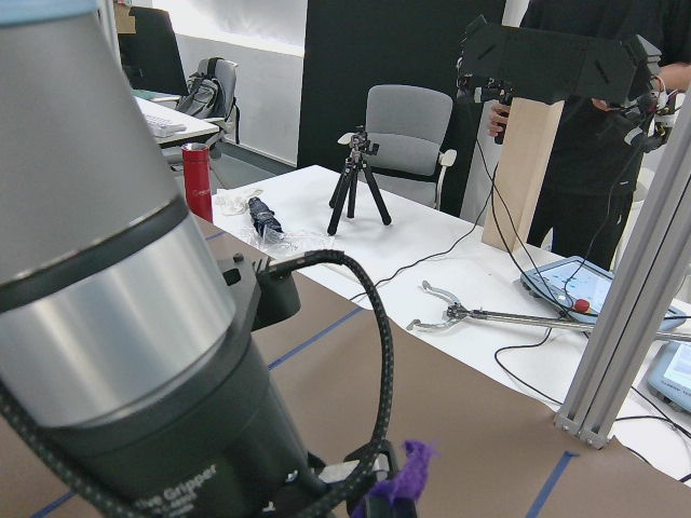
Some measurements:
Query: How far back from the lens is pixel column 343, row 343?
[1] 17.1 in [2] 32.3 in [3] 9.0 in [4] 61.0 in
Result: 2
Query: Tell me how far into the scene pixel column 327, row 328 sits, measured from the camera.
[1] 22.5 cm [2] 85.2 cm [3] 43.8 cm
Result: 2
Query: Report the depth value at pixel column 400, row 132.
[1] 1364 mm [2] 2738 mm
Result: 2
